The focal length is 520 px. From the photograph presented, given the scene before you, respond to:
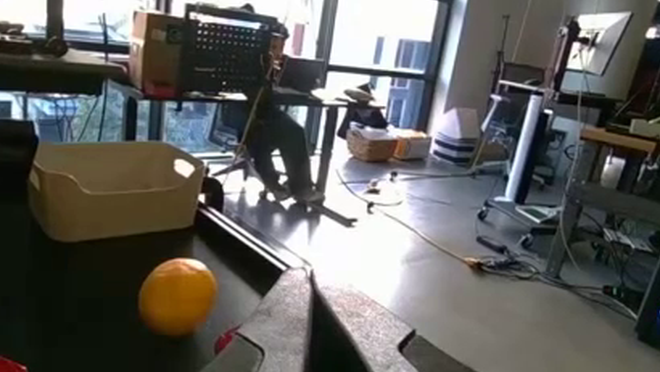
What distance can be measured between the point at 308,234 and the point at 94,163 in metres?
2.364

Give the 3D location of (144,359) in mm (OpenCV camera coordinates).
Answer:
(-138, 129, 371)

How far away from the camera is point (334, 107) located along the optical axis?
3027 mm

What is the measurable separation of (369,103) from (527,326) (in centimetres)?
156.0

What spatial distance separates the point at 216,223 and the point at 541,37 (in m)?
5.245

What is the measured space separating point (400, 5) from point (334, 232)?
8.468 ft

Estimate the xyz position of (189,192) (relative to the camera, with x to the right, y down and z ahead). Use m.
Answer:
(-0.168, 0.008, 0.606)

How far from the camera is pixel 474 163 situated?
5292 millimetres

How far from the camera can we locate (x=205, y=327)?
429 millimetres

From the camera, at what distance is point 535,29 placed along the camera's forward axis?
5.178 metres

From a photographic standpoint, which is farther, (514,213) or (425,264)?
(514,213)

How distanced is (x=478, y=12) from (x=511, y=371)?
3.869 m

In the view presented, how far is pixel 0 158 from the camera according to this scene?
1.265 ft

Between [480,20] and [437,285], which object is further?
[480,20]

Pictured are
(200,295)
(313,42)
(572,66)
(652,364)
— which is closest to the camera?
(200,295)

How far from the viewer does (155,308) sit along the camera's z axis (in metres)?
0.377

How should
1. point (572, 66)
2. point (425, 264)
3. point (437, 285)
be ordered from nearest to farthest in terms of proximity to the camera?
point (437, 285), point (425, 264), point (572, 66)

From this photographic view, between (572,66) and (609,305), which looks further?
(572,66)

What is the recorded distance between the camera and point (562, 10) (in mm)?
5178

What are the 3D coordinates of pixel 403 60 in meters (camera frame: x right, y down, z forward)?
(0.665, -1.167, 5.004)

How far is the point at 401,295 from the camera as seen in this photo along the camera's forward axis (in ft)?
7.995

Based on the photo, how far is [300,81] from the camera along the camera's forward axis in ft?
9.865

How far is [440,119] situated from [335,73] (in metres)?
1.386
